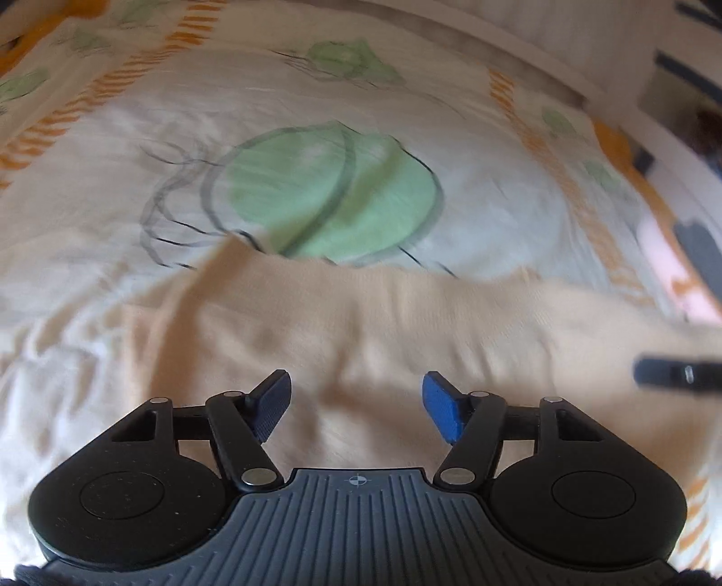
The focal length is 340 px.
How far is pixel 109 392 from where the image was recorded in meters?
0.15

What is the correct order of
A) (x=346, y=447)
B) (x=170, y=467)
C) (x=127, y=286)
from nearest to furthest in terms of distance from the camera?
(x=170, y=467) < (x=346, y=447) < (x=127, y=286)

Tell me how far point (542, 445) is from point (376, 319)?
16.0cm

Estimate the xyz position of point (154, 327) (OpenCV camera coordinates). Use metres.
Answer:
(-0.117, 0.015, 0.169)

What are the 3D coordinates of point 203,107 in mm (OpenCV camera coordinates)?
(-213, -269, 376)

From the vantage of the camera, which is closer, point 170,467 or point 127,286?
point 170,467

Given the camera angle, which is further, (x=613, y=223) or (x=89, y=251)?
(x=613, y=223)

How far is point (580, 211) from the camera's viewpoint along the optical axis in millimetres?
479

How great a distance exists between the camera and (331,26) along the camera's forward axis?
0.64 meters

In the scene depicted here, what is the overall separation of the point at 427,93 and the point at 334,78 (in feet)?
0.68

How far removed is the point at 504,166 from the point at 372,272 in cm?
37.2

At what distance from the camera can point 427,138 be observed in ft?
1.46

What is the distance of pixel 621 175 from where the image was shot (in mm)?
690

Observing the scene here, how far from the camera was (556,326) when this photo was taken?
248 millimetres

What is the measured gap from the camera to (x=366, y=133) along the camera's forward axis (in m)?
0.41

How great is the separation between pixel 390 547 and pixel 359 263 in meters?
0.22

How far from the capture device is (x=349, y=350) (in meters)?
0.20

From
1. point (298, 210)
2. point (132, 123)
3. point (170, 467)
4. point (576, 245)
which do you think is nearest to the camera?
point (170, 467)

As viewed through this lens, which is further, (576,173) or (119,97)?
(576,173)

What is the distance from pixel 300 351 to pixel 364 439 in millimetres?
63

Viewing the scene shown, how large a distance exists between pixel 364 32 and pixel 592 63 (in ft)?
2.92

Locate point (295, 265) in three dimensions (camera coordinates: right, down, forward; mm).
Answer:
(-43, -25, 233)

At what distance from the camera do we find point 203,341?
0.17 meters
